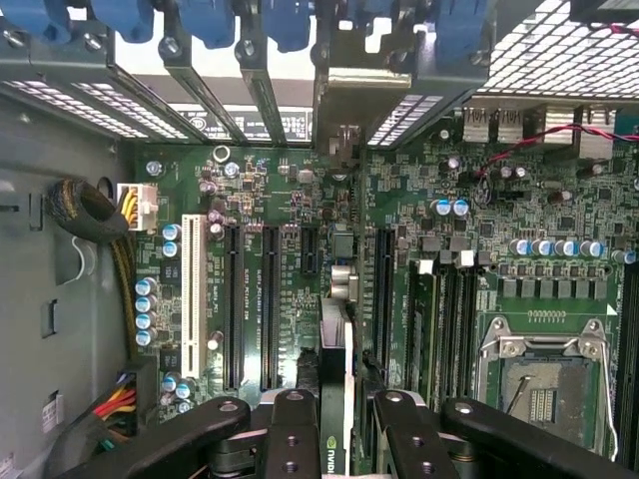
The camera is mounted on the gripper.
Quick one: depth of the motherboard at x=300, y=249? In mm, please.
Answer: Around 216mm
Is it more than 130mm from the camera to the surface at x=587, y=96? (Y/N)
Answer: Y
Tell me the distance from the viewpoint to the gpu at x=335, y=399. In mm, please.
Answer: Around 127mm
Out of the surface at x=53, y=408 and the surface at x=467, y=107, which is closer in?
Answer: The surface at x=53, y=408
Give me the range from the camera to the surface at x=310, y=277. In mm, please.
Answer: Around 217mm
